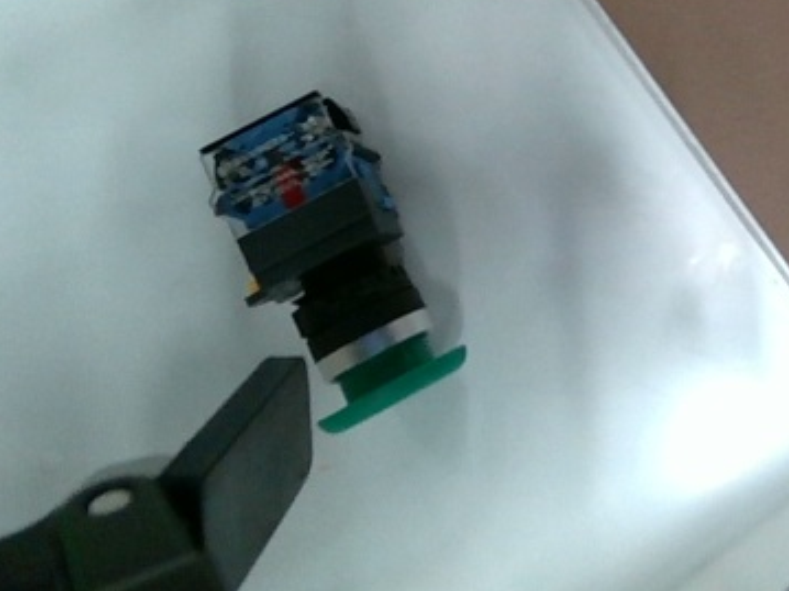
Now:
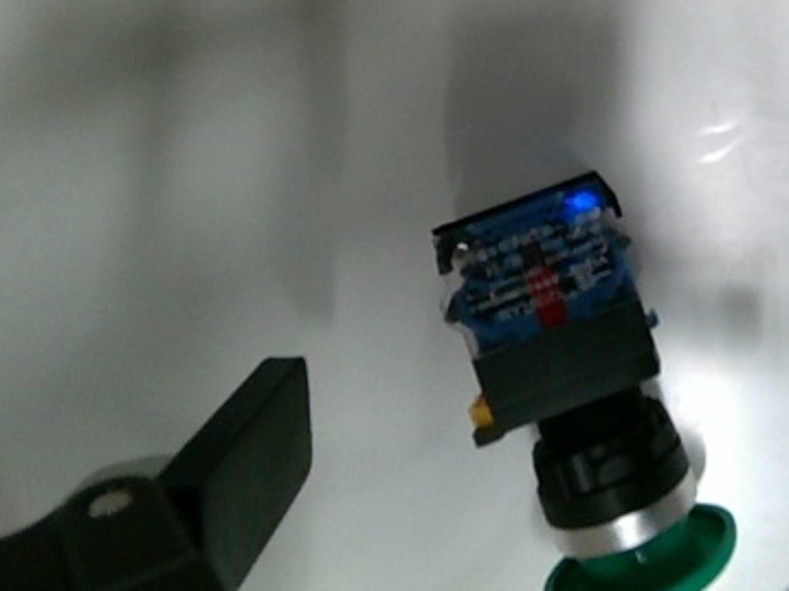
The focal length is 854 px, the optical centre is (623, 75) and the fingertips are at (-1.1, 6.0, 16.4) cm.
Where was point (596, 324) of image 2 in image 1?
[325, 199]
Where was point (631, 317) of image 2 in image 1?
[351, 191]
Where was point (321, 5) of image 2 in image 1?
[125, 15]
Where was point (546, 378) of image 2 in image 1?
[291, 246]
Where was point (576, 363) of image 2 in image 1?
[314, 231]
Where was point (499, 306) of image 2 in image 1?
[253, 197]
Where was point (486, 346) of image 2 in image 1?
[247, 229]
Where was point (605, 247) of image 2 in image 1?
[329, 144]
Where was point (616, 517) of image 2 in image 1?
[353, 339]
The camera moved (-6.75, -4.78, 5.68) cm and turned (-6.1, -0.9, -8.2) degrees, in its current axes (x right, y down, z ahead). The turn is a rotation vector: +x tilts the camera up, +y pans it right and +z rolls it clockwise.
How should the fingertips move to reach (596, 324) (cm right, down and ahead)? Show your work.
Same point in image 1: (325, 199)
Lens distortion: small
Corrected for the turn = (325, 199) rotated by (6.1, 0.9, 8.2) degrees = (334, 65)
Parallax in x = 334 - 596 = -262 px
Pixels from centre = 334 - 623 = -289 px
Depth = (focal length * move right - pixels from centre * move ahead) / parallax = (854 * (-6.75) - (-289) * 5.68) / (-262) = (-5764.5 - (-1641.52)) / (-262) = -4122.98 / (-262) = 15.7 cm
Right of the camera = (x - centre x) * depth / focal length = (596 - 623) * 15.7 / 854 = -0.5 cm
Down from the camera = (y - centre y) * depth / focal length = (324 - 75) * 15.7 / 854 = 4.6 cm
Offset = (right, down, depth) - fingertips = (-0.5, 4.6, 15.7) - (-1.1, 6.0, 16.4) = (0.6, -1.4, -0.7) cm
Between the fingers? maybe
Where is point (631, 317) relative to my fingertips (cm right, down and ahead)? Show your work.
Same point in image 1: (351, 191)
Lens distortion: small
Corrected for the turn = (351, 191) rotated by (6.1, 0.9, 8.2) degrees = (360, 61)
Parallax in x = 360 - 631 = -271 px
Pixels from centre = 360 - 623 = -263 px
Depth = (focal length * move right - pixels from centre * move ahead) / parallax = (854 * (-6.75) - (-263) * 5.68) / (-271) = (-5764.5 - (-1493.84)) / (-271) = -4270.66 / (-271) = 15.8 cm
Right of the camera = (x - centre x) * depth / focal length = (631 - 623) * 15.8 / 854 = 0.1 cm
Down from the camera = (y - centre y) * depth / focal length = (317 - 75) * 15.8 / 854 = 4.5 cm
Offset = (right, down, depth) - fingertips = (0.1, 4.5, 15.8) - (-1.1, 6.0, 16.4) = (1.2, -1.5, -0.6) cm
Between the fingers? maybe
